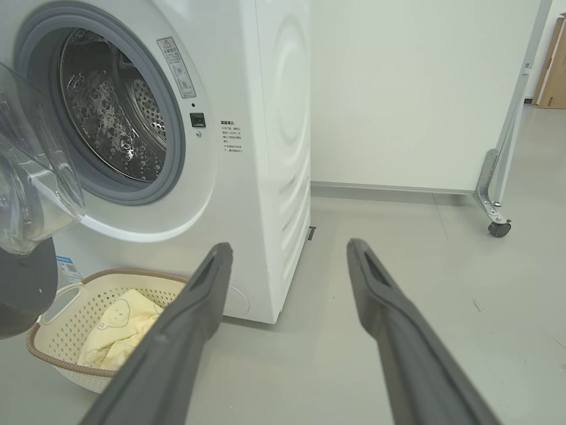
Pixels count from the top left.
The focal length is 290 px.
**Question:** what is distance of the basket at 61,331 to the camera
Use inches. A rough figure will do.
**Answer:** Maybe 23 in.

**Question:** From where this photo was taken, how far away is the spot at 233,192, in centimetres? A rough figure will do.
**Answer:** The spot at 233,192 sits about 48 cm away.

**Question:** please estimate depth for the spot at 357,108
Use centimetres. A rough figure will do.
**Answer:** 97 cm or so.

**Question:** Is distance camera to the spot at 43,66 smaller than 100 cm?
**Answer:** yes

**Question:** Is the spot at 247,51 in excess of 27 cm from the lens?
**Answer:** yes

